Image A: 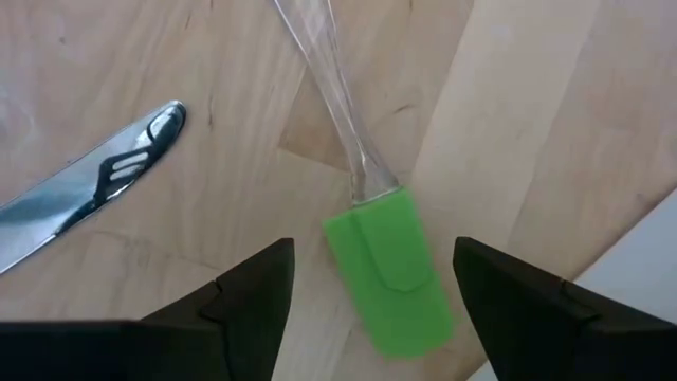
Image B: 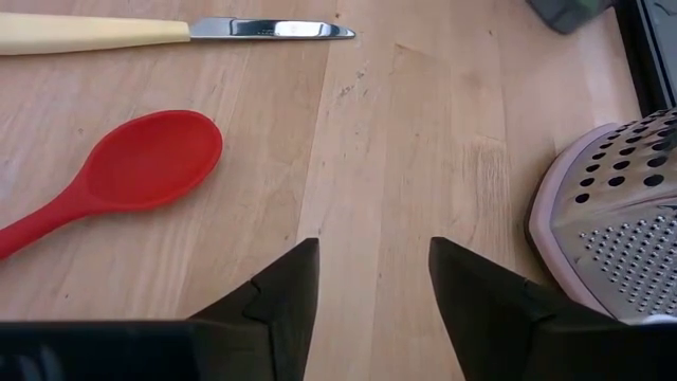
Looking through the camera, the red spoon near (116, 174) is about 15 centimetres away.
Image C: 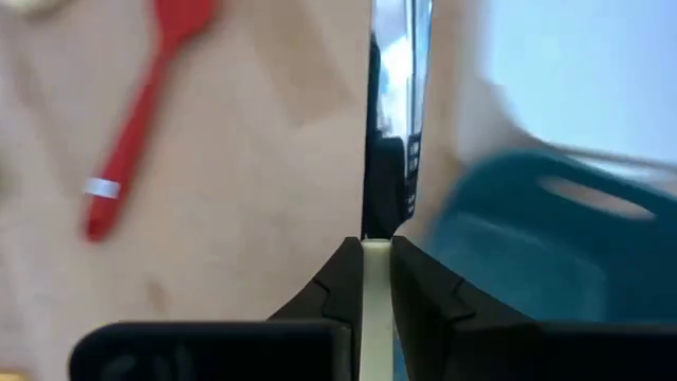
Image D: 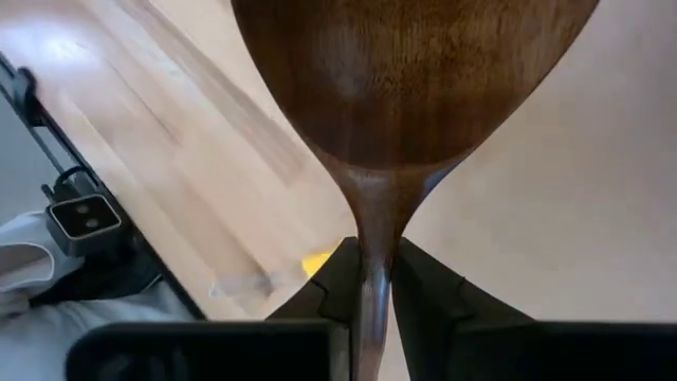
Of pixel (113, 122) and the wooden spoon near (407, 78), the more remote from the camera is pixel (113, 122).
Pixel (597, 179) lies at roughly 14 centimetres from the camera.
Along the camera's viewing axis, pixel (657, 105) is 13 centimetres out.
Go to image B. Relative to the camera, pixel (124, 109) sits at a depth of 17 centimetres.
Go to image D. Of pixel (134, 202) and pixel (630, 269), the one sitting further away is pixel (134, 202).
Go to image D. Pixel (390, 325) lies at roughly 21 centimetres from the camera.
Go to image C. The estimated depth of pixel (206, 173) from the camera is 22 centimetres.
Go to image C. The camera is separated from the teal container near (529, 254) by 21 centimetres.
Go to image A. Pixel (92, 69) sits 11 centimetres from the camera.
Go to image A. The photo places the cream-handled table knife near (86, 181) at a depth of 11 centimetres.
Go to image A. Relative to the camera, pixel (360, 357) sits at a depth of 13 centimetres.
